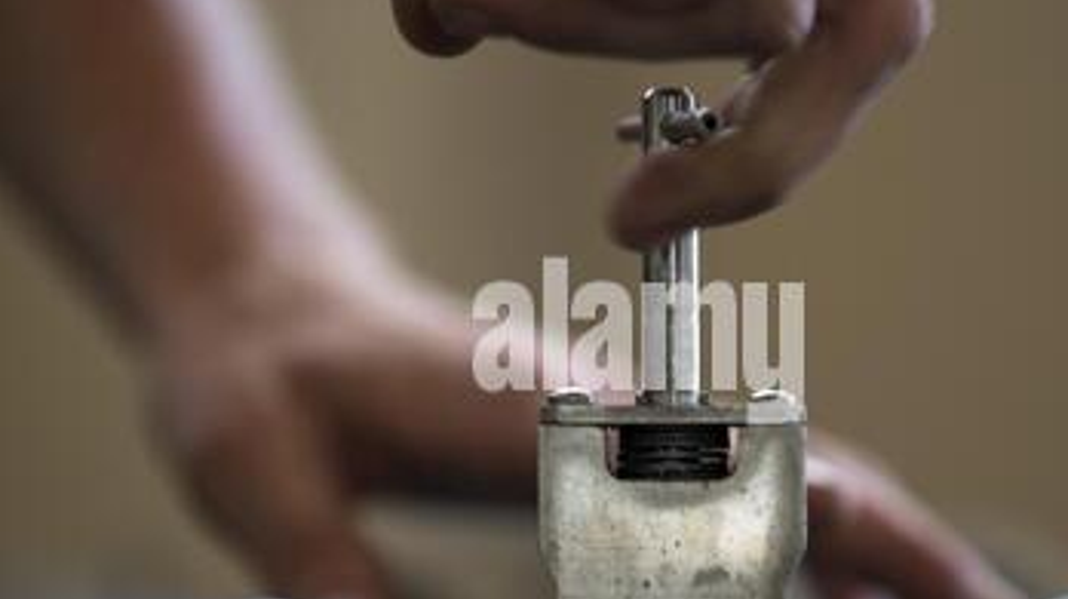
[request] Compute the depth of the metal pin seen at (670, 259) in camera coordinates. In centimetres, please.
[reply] 56.3 cm.
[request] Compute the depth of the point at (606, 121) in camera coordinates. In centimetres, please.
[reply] 60.1 cm.
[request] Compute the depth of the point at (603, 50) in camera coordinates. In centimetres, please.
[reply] 59.4 cm.
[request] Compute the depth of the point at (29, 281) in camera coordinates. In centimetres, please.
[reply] 60.1 cm.
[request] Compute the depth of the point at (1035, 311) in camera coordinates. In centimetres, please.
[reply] 59.9 cm.
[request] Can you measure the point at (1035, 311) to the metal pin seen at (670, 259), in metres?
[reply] 0.084 m.
